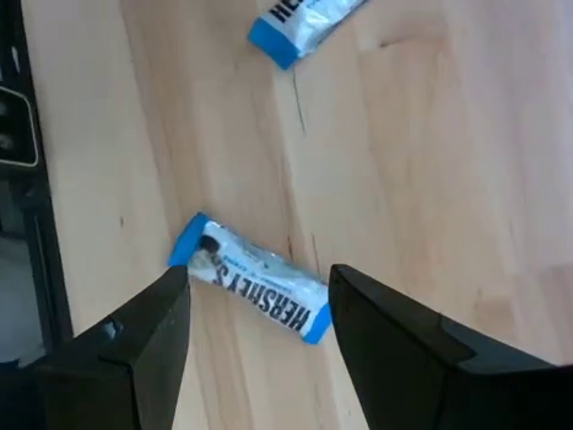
Query: How far sideways must you move the gripper to be aligned with the black frame rail at [36, 184]?
Result: 12.5 centimetres left.
Query: If I'm looking through this camera, how far away is the black frame rail at [36, 184]?
Result: 23.3 centimetres.
